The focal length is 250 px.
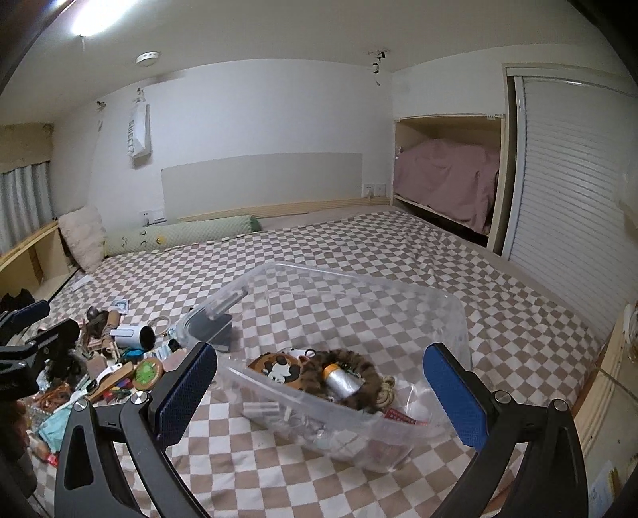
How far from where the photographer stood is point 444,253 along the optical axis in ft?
3.062

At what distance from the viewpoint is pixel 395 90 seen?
1.165 meters

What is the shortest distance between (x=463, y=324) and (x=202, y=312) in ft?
1.264

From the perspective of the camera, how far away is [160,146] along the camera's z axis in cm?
97.1

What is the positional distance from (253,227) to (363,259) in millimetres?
650

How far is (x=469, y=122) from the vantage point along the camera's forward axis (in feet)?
2.917

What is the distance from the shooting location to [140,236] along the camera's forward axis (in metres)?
1.047

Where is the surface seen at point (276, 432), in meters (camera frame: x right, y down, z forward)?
(-0.076, 0.272, 0.354)

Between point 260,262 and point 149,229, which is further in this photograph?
point 149,229

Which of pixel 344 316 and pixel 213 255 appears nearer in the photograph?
pixel 344 316

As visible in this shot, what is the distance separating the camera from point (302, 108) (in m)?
1.126

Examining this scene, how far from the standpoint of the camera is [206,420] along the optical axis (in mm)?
360

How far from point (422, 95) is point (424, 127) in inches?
14.48

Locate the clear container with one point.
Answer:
(439,319)

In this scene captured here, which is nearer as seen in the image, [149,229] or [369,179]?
[149,229]

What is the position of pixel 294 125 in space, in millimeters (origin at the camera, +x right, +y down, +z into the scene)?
(-143, -810, 1160)

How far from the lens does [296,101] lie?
1095 mm

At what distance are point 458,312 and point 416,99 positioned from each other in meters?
1.305
